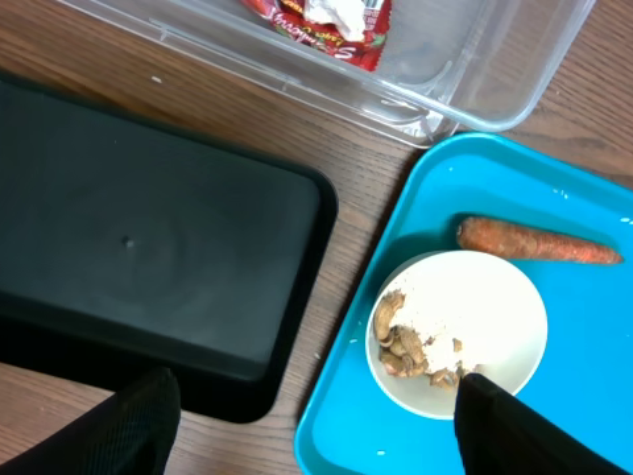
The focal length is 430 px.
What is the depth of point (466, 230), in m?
0.29
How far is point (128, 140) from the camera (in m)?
0.29
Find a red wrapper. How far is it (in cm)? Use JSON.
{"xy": [322, 37], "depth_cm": 25.0}
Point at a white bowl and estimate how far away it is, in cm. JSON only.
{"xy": [492, 290], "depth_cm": 29.6}
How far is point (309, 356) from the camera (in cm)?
33.5
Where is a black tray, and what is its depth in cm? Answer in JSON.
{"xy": [111, 246], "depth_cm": 31.0}
